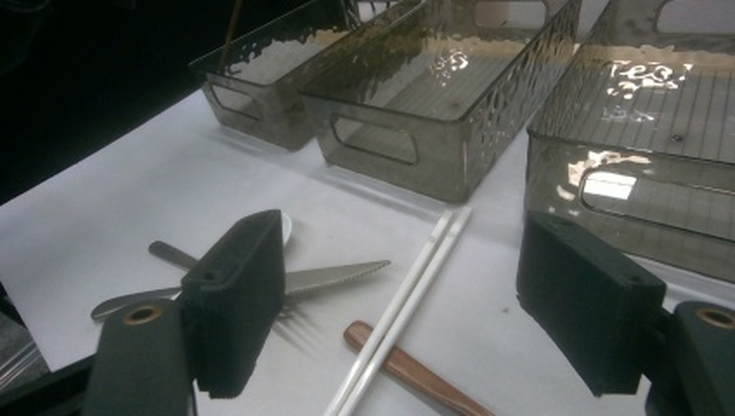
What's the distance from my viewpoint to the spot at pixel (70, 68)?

The spot at pixel (70, 68) appears at a camera distance of 52.6 centimetres.

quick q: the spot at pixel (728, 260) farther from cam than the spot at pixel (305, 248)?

Nope.

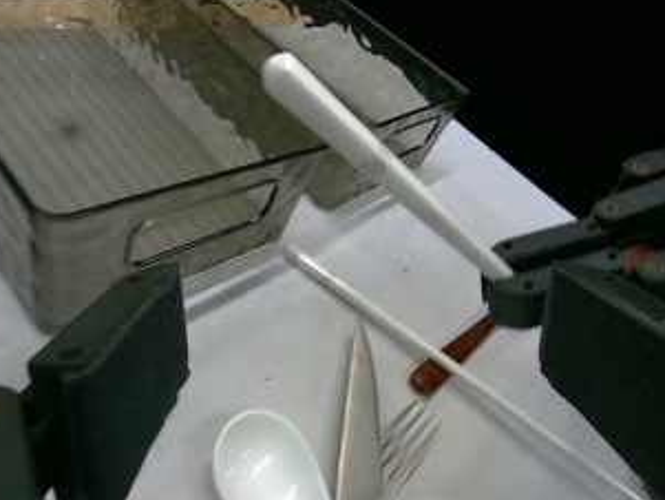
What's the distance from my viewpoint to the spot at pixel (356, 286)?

The spot at pixel (356, 286) appears at a camera distance of 30.8 centimetres.

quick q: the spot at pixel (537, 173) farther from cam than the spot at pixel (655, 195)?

Yep.

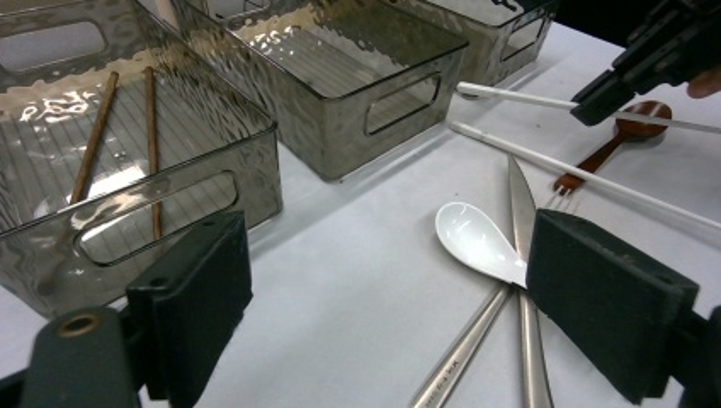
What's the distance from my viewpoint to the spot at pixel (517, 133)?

The spot at pixel (517, 133) appears at a camera distance of 35.5 centimetres.

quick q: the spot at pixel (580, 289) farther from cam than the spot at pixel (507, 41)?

Nope.

